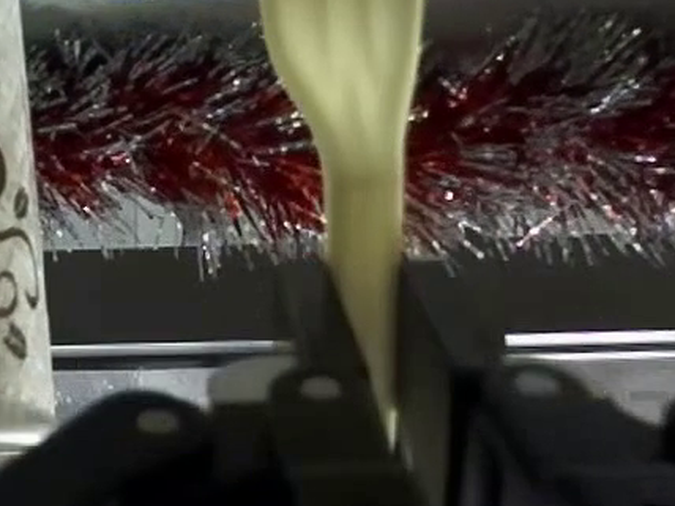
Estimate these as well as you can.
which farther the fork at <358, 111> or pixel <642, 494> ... fork at <358, 111>
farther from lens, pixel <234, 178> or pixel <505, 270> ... pixel <505, 270>
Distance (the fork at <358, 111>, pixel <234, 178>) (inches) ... 7
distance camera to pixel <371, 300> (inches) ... 6
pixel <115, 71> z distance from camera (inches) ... 12
